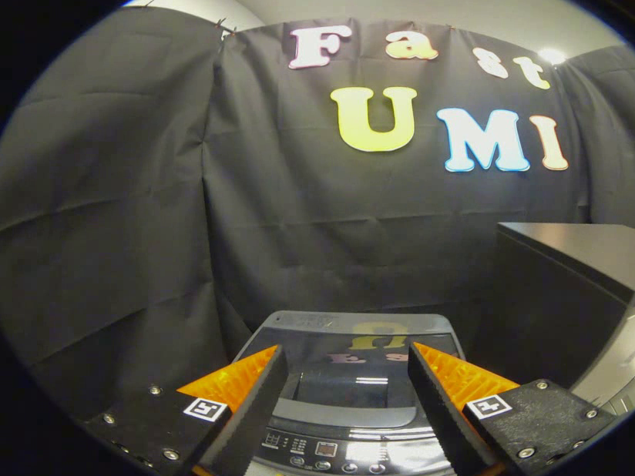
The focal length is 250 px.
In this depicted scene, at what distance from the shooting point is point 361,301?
89.3cm

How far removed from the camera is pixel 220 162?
0.756 metres

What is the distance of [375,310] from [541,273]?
2.373 ft

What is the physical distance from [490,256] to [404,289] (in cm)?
37.3

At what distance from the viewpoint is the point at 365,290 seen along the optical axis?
0.887 meters

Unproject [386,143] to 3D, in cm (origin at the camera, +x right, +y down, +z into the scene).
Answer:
(23.5, -38.9, 81.7)

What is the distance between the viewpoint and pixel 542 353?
18.6cm

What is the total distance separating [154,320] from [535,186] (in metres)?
1.419

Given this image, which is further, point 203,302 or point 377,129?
point 377,129

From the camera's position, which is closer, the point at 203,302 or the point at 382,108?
the point at 203,302

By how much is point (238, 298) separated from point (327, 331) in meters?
0.499

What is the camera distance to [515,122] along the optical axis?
0.675m

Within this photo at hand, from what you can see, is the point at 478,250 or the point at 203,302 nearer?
the point at 203,302

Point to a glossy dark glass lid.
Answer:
(348, 377)

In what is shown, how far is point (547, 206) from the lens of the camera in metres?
0.704

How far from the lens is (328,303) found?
34.78 inches

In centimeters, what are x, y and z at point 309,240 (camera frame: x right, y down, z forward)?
(-2.8, 1.0, 85.5)

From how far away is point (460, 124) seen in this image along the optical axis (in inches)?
29.52
